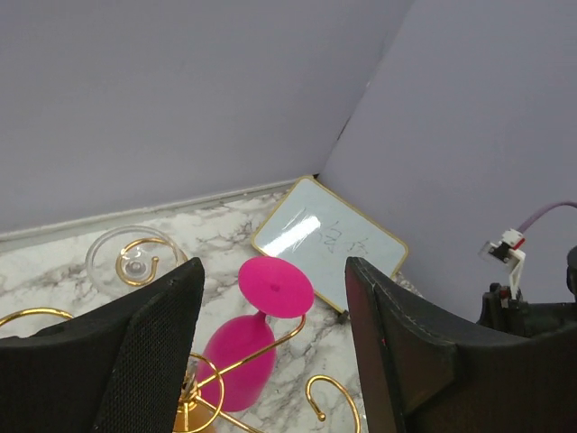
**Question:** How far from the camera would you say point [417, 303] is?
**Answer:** From the viewpoint of this photo, point [417, 303] is 9.3cm away.

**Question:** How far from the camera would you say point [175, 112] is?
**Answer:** From the viewpoint of this photo, point [175, 112] is 64.0cm away.

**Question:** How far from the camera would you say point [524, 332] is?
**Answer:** From the viewpoint of this photo, point [524, 332] is 39.5cm away.

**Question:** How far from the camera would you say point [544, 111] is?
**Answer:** From the viewpoint of this photo, point [544, 111] is 67.7cm away.

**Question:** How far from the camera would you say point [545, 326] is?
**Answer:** From the viewpoint of this photo, point [545, 326] is 39.3cm away.

